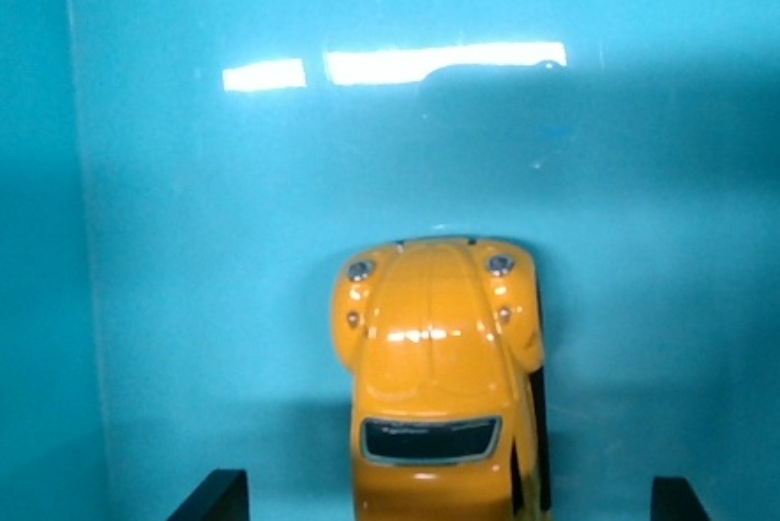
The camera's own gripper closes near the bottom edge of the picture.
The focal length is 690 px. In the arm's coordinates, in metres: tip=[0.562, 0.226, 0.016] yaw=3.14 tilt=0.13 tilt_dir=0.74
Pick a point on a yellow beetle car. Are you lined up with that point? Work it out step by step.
Yellow beetle car: pixel (443, 444)
Where the gripper would land: (451, 515)
Offset right in the image ≈ 0.001 m
Offset up in the image ≈ 0.024 m
Image right, in the arm's axes = (cos(yaw), sin(yaw)) = (cos(3.14), sin(3.14)) = (-1.000, 0.002)
Image up, in the arm's axes = (-sin(yaw), cos(yaw)) = (-0.002, -1.000)
Move = offset right * image right + offset up * image up = 0.001 * (-1.000, 0.002) + 0.024 * (-0.002, -1.000) = (-0.001, -0.024) m
Target = tip + move = (0.562, 0.226) + (-0.001, -0.024) = (0.561, 0.202) m
Length of the move = sqrt((-0.001)^2 + (-0.024)^2) = 0.024 m
Lined up (within 0.02 m)? 0.024 >= 0.02, so no
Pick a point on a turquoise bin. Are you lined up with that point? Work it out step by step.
Turquoise bin: pixel (754, 142)
Where the gripper would land: (451, 515)
Offset right in the image ≈ 0.071 m
Offset up in the image ≈ 0.086 m
Image right, in the arm's axes = (cos(yaw), sin(yaw)) = (cos(3.14), sin(3.14)) = (-1.000, 0.002)
Image up, in the arm's axes = (-sin(yaw), cos(yaw)) = (-0.002, -1.000)
Move = offset right * image right + offset up * image up = 0.071 * (-1.000, 0.002) + 0.086 * (-0.002, -1.000) = (-0.071, -0.086) m
Target = tip + move = (0.562, 0.226) + (-0.071, -0.086) = (0.491, 0.140) m
Length of the move = sqrt((-0.071)^2 + (-0.086)^2) = 0.112 m
Lined up (within 0.02 m)? 0.112 >= 0.02, so no
